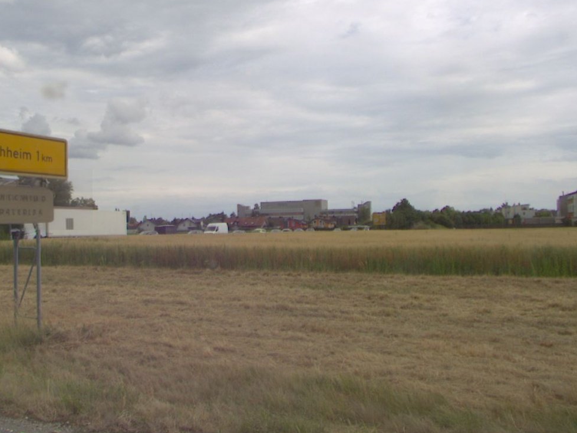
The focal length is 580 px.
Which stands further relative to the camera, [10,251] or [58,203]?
[10,251]

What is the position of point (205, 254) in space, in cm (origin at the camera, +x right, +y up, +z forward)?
(-329, -145, 2277)

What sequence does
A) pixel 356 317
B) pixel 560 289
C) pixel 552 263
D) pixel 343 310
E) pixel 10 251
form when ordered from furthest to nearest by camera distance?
pixel 10 251 → pixel 552 263 → pixel 560 289 → pixel 343 310 → pixel 356 317

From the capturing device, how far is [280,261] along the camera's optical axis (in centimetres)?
2145

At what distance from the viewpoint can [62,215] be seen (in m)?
8.38

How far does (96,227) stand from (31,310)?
5420cm

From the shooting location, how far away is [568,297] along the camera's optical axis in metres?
13.6

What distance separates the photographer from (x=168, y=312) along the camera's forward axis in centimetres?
1062

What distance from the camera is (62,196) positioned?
8.38 meters

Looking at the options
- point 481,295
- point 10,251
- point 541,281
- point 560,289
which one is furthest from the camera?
point 10,251

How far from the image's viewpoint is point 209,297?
42.2 ft

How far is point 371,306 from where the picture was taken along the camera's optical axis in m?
11.9

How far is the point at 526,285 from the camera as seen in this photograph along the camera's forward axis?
649 inches

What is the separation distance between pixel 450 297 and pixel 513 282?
4.84m

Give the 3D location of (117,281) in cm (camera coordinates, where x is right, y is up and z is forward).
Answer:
(-502, -185, 1647)

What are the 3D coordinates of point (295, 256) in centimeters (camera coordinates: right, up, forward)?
(18, -140, 2147)

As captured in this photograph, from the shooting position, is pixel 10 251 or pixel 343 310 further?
pixel 10 251

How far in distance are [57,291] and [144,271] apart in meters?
6.20

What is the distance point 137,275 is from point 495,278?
35.8 ft

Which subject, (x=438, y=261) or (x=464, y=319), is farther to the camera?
(x=438, y=261)

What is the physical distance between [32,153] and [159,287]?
7.64 metres

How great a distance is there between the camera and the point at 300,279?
57.6ft

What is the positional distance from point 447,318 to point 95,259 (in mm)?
16859
